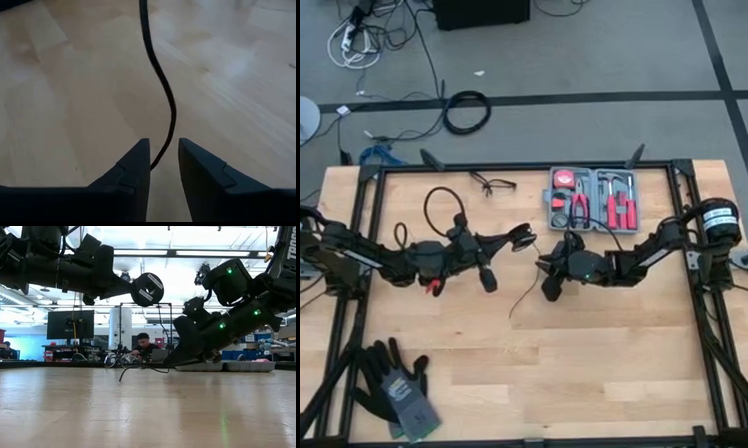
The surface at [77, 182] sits twelve centimetres from the camera.
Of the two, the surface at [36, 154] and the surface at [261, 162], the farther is the surface at [36, 154].
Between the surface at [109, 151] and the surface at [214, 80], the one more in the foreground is the surface at [109, 151].
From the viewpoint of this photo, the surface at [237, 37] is twenty centimetres away.
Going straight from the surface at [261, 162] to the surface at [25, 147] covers sixteen centimetres.
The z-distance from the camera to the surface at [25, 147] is fifteen centimetres.
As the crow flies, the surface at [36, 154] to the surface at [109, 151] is six centimetres.
